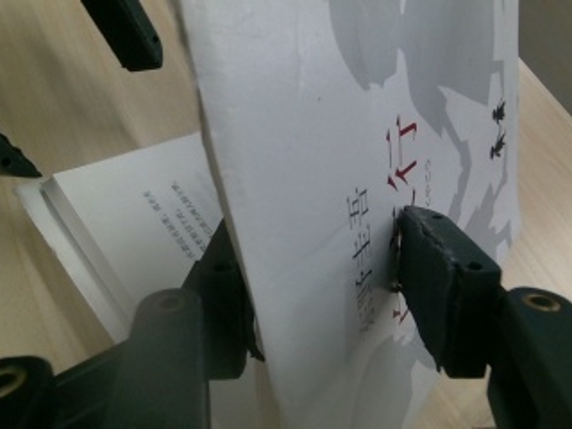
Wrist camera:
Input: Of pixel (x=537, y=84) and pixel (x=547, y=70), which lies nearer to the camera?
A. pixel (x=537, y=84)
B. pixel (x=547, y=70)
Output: A
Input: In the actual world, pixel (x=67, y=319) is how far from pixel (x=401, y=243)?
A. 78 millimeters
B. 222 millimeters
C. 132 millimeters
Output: C
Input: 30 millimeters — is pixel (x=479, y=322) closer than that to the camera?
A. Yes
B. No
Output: B
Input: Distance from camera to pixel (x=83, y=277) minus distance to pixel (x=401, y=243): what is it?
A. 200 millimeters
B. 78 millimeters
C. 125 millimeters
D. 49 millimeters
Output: D
